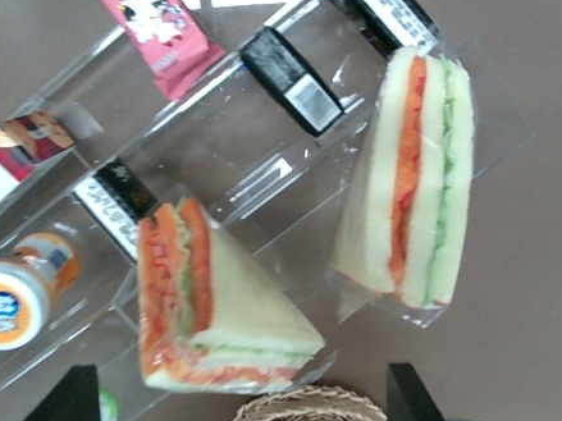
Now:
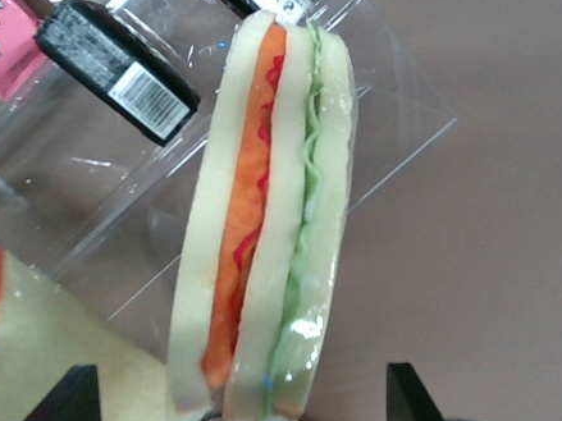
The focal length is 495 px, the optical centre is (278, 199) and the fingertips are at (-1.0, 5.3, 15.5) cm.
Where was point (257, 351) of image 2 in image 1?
[420, 262]
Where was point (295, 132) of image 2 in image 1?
[437, 128]
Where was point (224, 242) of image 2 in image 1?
[395, 194]
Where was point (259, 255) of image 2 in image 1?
[418, 204]
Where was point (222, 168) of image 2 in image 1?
[390, 146]
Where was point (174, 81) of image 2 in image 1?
[330, 90]
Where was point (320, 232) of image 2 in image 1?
[457, 194]
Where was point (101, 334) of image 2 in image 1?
[264, 272]
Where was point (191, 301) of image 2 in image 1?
[377, 227]
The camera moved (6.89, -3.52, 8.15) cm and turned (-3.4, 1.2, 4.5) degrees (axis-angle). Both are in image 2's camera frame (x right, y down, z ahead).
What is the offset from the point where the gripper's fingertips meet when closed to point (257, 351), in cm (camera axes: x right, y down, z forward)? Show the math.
In image 1: (420, 262)
Lens distortion: small
Without the rotation = (420, 262) rotated by (3.4, -1.2, -4.5) degrees = (411, 221)
Disparity in x = 411 − 257 = 154 px
Pixels from centre = 411 − 278 = 133 px
Depth = (focal length × move right − pixels from centre × move ahead) / disparity = (495 × 6.89 − 133 × 8.15) / 154 = (3410.55 − 1083.95) / 154 = 2326.6 / 154 = 15.1 cm
Right of the camera = (x − centre x) × depth / focal length = (257 − 278) × 15.1 / 495 = -0.6 cm
Down from the camera = (y − centre y) × depth / focal length = (351 − 199) × 15.1 / 495 = 4.6 cm
From the fingertips = (right, down, depth) − fingertips = (-0.6, 4.6, 15.1) − (-1.0, 5.3, 15.5) = (0.4, -0.7, -0.4) cm
If I closed now, would that point be between the fingertips? yes
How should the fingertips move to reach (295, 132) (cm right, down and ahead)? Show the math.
In image 1: (437, 128)
Lens distortion: small
Without the rotation = (437, 128) rotated by (3.4, -1.2, -4.5) degrees = (420, 86)
Disparity in x = 420 − 295 = 125 px
Pixels from centre = 420 − 278 = 142 px
Depth = (focal length × move right − pixels from centre × move ahead) / disparity = (495 × 6.89 − 142 × 8.15) / 125 = (3410.55 − 1157.3) / 125 = 2253.25 / 125 = 18.0 cm
Right of the camera = (x − centre x) × depth / focal length = (295 − 278) × 18.0 / 495 = 0.6 cm
Down from the camera = (y − centre y) × depth / focal length = (132 − 199) × 18.0 / 495 = -2.4 cm
From the fingertips = (right, down, depth) − fingertips = (0.6, -2.4, 18.0) − (-1.0, 5.3, 15.5) = (1.6, -7.7, 2.5) cm
If I closed now, would that point be between the fingertips? no
